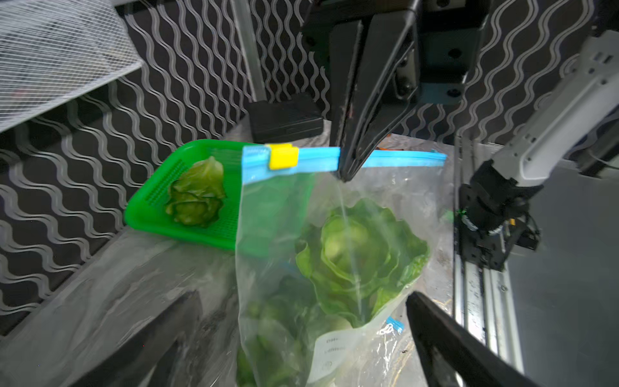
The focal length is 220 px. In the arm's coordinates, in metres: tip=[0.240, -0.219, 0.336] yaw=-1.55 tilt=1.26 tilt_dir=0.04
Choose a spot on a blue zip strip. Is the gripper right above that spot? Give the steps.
Blue zip strip: pixel (318, 159)
Where the gripper would land: (321, 383)
Offset right in the picture ≈ 0.009 m
Offset up in the picture ≈ 0.055 m
Picture right, in the arm's axes = (cos(yaw), sin(yaw)) = (cos(-1.55), sin(-1.55)) = (0.021, -1.000)
Picture up, in the arm's axes = (-sin(yaw), cos(yaw)) = (1.000, 0.021)
Move = offset right · picture right + offset up · picture up = 0.009 · (0.021, -1.000) + 0.055 · (1.000, 0.021) = (0.055, -0.008) m
Goal = tip + move = (0.240, -0.219) + (0.055, -0.008) = (0.295, -0.227) m
Length of the move = √(0.055² + (-0.008)²) = 0.056 m
Lined up (within 0.02 m)? 0.056 ≥ 0.02, so no
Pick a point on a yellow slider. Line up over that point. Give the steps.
Yellow slider: pixel (284, 157)
Where the gripper would land: (321, 383)
Offset right in the picture ≈ -0.006 m
Offset up in the picture ≈ 0.047 m
Picture right, in the arm's axes = (cos(yaw), sin(yaw)) = (cos(-1.55), sin(-1.55)) = (0.021, -1.000)
Picture up, in the arm's axes = (-sin(yaw), cos(yaw)) = (1.000, 0.021)
Move = offset right · picture right + offset up · picture up = -0.006 · (0.021, -1.000) + 0.047 · (1.000, 0.021) = (0.047, 0.007) m
Goal = tip + move = (0.240, -0.219) + (0.047, 0.007) = (0.287, -0.212) m
Length of the move = √(0.047² + 0.007²) = 0.048 m
Already lined up (within 0.02 m)? 0.048 ≥ 0.02, so no
